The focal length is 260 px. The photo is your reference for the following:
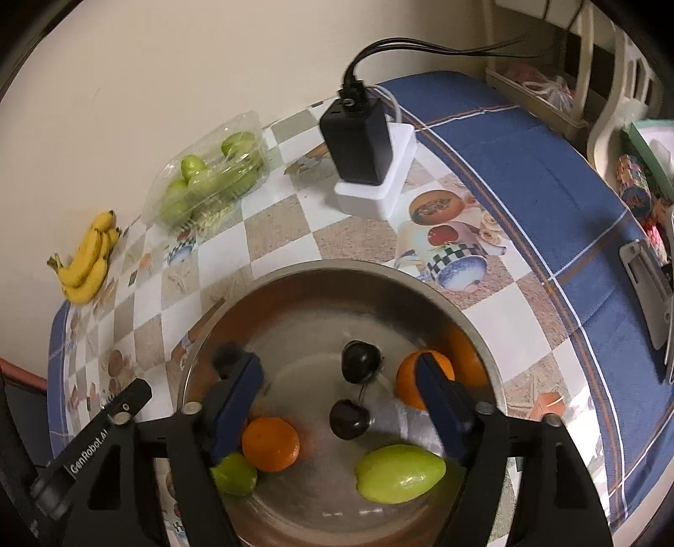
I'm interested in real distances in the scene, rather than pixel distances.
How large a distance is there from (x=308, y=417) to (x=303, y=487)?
0.193 ft

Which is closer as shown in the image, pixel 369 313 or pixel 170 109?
pixel 369 313

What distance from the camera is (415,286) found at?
0.509 ft

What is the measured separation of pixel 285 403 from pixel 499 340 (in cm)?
16.4

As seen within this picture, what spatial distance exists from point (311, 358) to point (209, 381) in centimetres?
9.0

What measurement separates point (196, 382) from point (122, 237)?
1.371 feet

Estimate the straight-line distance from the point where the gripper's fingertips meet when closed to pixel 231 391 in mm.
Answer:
63

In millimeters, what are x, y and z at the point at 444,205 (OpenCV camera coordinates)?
(98, -76, 209)

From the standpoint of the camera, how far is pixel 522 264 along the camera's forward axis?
0.17 m

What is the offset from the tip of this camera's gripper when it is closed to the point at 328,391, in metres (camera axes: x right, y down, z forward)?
(-0.006, 0.037, 0.047)

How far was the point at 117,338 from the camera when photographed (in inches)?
10.62

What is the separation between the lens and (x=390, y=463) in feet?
0.39

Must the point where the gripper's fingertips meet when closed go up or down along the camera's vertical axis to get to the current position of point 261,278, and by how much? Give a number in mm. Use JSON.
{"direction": "up", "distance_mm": 45}

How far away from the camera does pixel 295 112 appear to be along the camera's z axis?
0.34m

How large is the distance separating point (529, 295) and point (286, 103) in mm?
413

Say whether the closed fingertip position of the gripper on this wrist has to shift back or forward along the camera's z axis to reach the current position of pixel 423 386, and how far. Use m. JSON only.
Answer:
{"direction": "back", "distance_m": 0.035}

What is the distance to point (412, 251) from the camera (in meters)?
0.20

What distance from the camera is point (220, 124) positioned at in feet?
1.05

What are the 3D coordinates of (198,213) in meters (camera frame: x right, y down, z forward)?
(-0.178, -0.099, 0.290)

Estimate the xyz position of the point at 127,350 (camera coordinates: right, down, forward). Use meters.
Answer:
(-0.277, 0.081, 0.254)

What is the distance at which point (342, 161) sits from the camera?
18.3 cm

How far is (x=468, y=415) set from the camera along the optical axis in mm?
66

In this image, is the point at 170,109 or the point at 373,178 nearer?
the point at 373,178

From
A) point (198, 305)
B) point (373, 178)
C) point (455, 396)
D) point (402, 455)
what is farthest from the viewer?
point (198, 305)

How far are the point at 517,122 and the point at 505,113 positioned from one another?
0.03 metres

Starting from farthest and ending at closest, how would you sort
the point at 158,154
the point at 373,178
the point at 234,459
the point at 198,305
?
the point at 158,154 > the point at 198,305 > the point at 373,178 > the point at 234,459

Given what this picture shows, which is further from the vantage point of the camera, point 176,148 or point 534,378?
point 176,148
